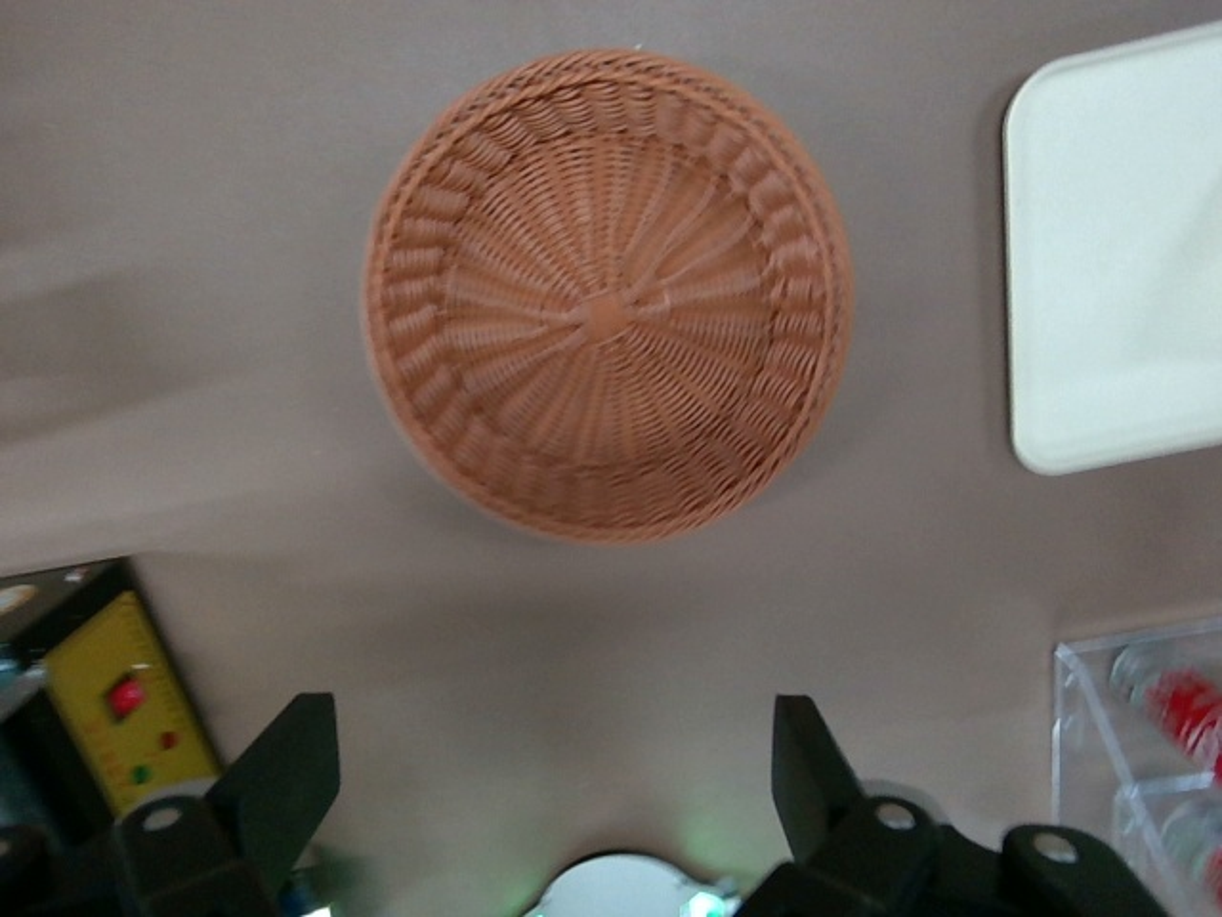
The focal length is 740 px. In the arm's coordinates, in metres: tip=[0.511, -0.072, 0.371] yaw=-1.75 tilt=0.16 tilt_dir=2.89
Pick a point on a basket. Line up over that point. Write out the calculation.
Basket: at (608, 281)
Where the gripper would land: (599, 378)
Error right in the picture ~ 0.006 m
Error up in the picture ~ 0.064 m
Picture right, in the arm's axes = (cos(yaw), sin(yaw)) = (cos(-1.75), sin(-1.75)) = (-0.178, -0.984)
Picture up, in the arm's axes = (-sin(yaw), cos(yaw)) = (0.984, -0.178)
Move = error right * picture right + error up * picture up = 0.006 * (-0.178, -0.984) + 0.064 * (0.984, -0.178) = (0.062, -0.017) m
Target = tip + move = (0.511, -0.072) + (0.062, -0.017) = (0.573, -0.089) m
Distance to move = sqrt(0.062**2 + (-0.017)**2) = 0.064 m
Lined up before the move (within 0.02 m)? 0.064 >= 0.02, so no
